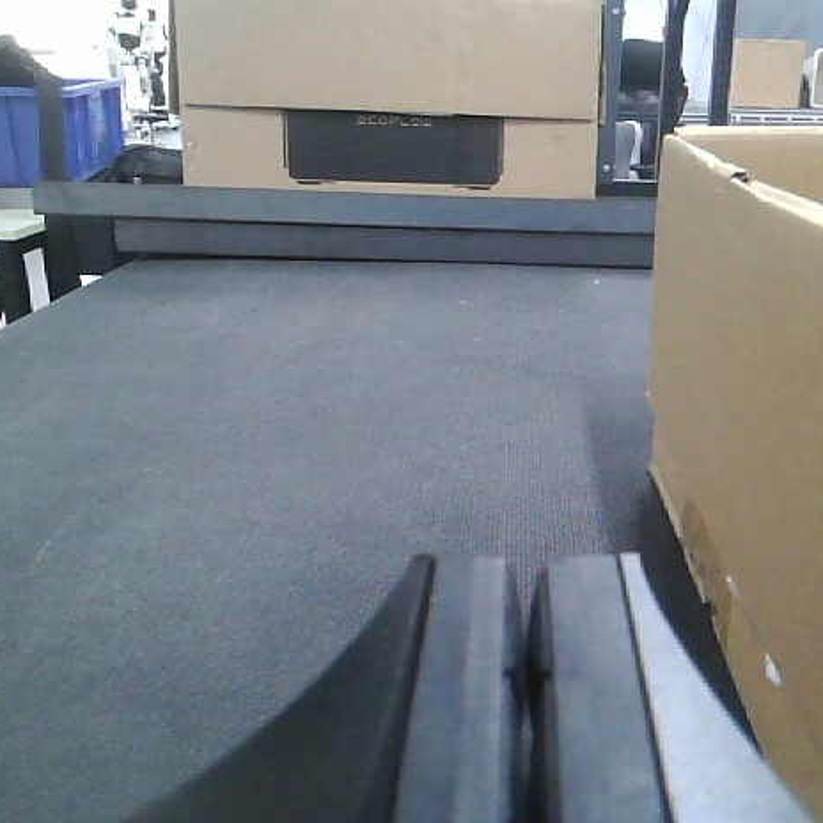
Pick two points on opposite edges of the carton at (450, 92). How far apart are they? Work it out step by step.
Real size ~ 46.9 cm
Opposite edges: (178, 82), (598, 98)
Size in pixels = sqrt((598 - 178)**2 + (98 - 82)**2) = 420 px
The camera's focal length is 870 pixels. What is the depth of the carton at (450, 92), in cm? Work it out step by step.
Depth = focal length * real size / size in pixels = 870 * 46.9 / 420 = 97.2 cm
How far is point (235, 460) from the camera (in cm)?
53.5
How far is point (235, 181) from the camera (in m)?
1.012
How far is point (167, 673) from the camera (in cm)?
35.4
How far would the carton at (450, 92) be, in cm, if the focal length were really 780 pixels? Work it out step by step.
Depth = focal length * real size / size in pixels = 780 * 46.9 / 420 = 87.1 cm
